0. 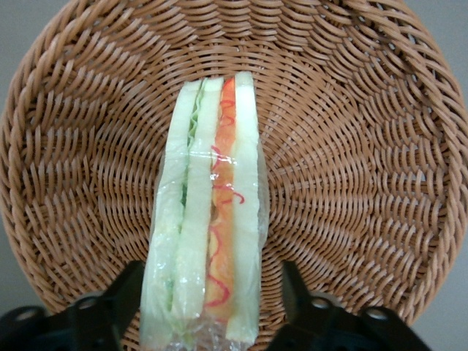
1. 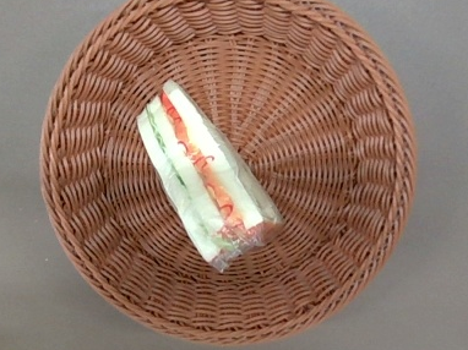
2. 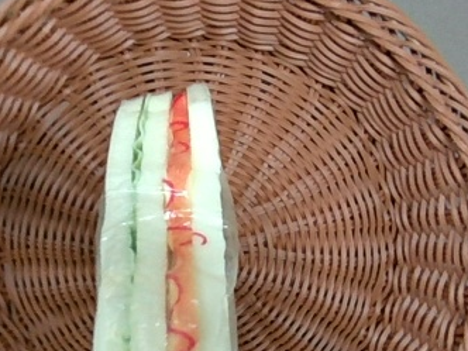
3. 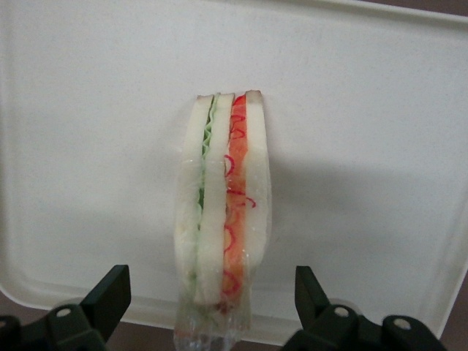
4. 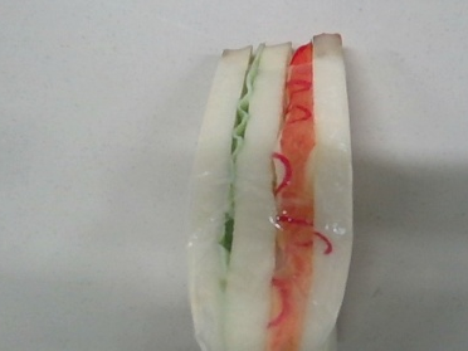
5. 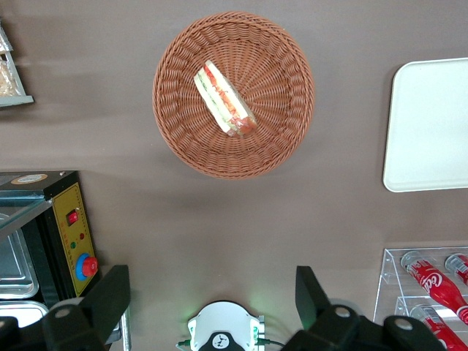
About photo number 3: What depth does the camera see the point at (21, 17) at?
19.6 centimetres
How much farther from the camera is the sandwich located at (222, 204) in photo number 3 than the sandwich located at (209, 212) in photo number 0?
2.0 centimetres
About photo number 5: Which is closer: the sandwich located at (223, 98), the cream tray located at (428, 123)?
the sandwich
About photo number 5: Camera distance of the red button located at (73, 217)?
58.7 centimetres
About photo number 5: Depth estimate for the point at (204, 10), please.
51.1 centimetres
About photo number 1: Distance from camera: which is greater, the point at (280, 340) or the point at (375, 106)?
the point at (280, 340)
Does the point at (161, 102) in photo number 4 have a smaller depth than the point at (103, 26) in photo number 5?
yes
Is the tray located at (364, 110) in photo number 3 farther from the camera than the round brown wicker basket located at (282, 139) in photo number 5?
no
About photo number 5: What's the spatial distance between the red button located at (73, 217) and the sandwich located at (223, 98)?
40.2 centimetres
